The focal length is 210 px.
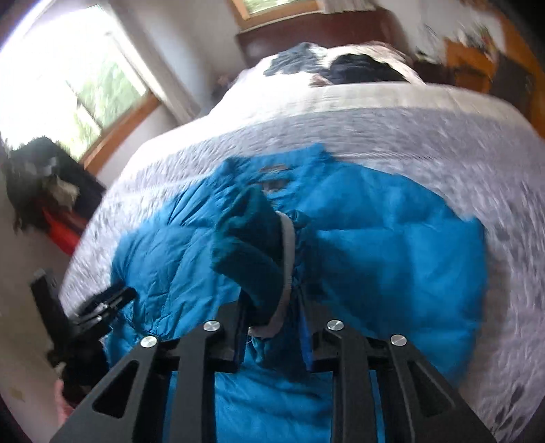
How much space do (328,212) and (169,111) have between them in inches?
86.21

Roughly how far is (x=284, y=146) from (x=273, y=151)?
2.1 cm

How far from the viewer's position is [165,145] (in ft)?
2.067

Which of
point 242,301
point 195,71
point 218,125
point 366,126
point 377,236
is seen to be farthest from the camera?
point 195,71

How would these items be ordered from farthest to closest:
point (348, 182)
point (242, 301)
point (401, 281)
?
point (348, 182) → point (401, 281) → point (242, 301)

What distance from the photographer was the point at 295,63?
62.60 inches

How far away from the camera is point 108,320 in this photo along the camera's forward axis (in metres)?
0.169

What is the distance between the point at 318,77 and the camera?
80.3 centimetres

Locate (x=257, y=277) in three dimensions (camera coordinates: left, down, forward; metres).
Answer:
(0.008, 0.027, 0.100)

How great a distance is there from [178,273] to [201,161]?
292mm

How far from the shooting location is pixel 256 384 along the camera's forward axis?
143 millimetres

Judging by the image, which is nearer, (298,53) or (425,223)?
(425,223)

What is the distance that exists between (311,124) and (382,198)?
0.229m

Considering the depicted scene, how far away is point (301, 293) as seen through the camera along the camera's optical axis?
0.337ft

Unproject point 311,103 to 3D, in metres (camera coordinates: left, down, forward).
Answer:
(-0.090, -0.276, 0.430)

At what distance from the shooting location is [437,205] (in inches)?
6.50

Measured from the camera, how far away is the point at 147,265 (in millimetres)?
245

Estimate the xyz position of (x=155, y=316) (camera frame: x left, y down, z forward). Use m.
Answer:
(0.139, 0.111, 0.202)

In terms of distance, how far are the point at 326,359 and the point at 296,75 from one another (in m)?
2.001

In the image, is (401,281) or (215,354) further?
(401,281)

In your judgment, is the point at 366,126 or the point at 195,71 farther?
the point at 195,71

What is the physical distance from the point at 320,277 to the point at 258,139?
0.310 meters

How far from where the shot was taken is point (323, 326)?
0.077 m
